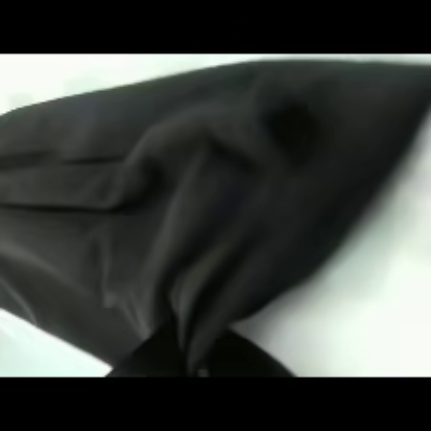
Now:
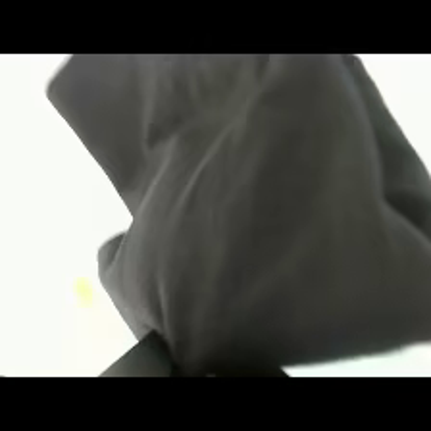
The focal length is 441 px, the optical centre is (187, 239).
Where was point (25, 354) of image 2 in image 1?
out of view
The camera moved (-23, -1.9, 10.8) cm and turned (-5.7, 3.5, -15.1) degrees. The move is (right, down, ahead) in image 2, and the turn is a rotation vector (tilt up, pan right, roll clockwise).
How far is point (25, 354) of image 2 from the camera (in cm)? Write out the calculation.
Same point in image 1: out of view, so can't triangulate
Estimated depth ~ 47.4 cm
